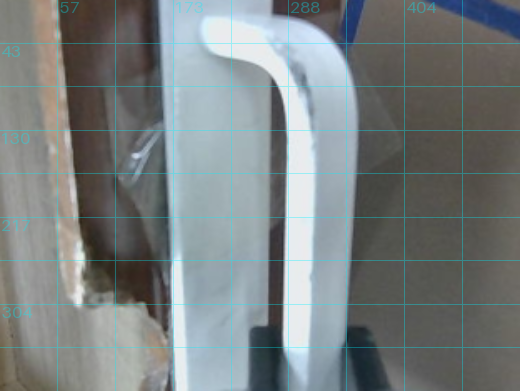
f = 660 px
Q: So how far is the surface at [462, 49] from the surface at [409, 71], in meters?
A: 0.027 m
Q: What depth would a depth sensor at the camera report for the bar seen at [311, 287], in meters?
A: 0.126 m
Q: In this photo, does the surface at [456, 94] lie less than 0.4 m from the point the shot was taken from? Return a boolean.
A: true
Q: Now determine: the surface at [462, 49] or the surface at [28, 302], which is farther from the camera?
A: the surface at [28, 302]
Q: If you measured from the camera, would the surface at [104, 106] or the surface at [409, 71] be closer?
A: the surface at [104, 106]
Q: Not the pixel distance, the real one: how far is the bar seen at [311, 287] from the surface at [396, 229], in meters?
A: 0.198 m
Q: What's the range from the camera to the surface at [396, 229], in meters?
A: 0.316 m
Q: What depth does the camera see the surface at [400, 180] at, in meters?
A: 0.308 m
